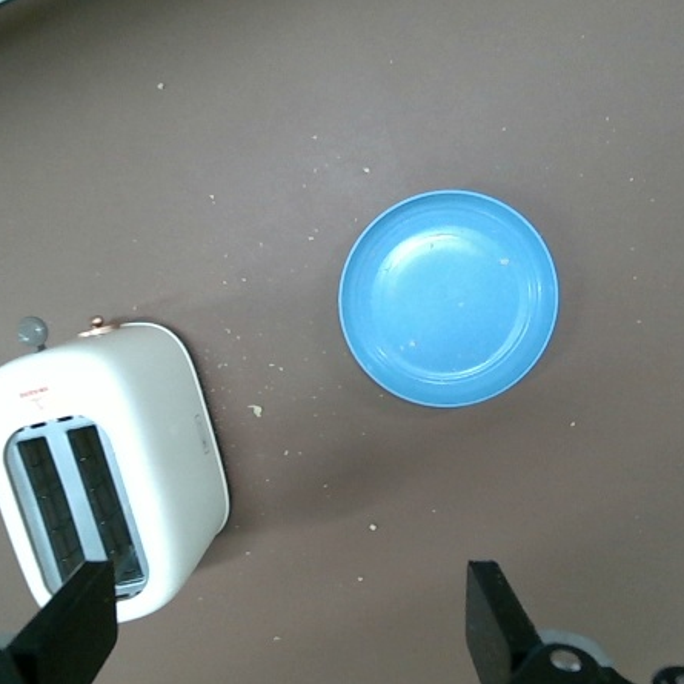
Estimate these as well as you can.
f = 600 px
- EE-frame vertical error the blue plate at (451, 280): Up: 0.090 m
- remaining stroke from the fingertips to the blue plate: 0.404 m
- remaining stroke from the fingertips to the white toaster: 0.316 m
- the white toaster left-right offset from the jaws: Left: 0.175 m
